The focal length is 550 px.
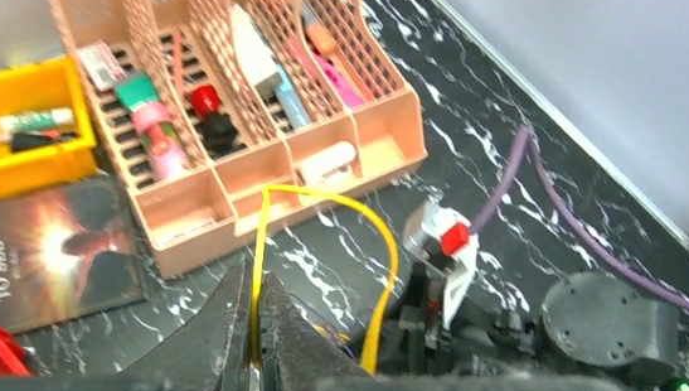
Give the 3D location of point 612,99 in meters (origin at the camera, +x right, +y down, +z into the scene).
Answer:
(0.332, -0.120, 0.739)

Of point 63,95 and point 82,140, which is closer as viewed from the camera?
point 82,140

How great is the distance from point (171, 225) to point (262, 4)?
30.6cm

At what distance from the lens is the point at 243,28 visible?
0.659 m

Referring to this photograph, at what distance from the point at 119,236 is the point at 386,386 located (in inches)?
22.61

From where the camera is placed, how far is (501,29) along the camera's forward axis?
81.8 cm

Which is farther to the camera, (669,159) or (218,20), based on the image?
(669,159)

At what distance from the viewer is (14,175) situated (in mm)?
515

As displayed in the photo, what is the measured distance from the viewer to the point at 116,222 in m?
0.558

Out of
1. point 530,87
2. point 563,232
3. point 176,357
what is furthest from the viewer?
point 530,87

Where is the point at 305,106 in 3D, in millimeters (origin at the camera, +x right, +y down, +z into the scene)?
(-50, -110, 677)

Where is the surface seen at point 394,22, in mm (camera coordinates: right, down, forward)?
(68, -243, 788)

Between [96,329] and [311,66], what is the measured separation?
38.0 centimetres

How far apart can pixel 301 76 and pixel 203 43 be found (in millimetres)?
132

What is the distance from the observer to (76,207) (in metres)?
0.551

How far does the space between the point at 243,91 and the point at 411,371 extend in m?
0.365

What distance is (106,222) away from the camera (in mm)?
555

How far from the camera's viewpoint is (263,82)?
0.639m

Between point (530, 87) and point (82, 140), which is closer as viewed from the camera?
point (82, 140)

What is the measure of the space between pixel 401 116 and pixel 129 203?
12.84 inches

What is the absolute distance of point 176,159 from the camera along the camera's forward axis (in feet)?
1.874

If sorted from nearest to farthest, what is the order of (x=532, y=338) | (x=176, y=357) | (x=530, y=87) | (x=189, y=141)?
(x=176, y=357) → (x=532, y=338) → (x=189, y=141) → (x=530, y=87)

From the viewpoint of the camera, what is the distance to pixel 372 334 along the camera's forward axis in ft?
1.544
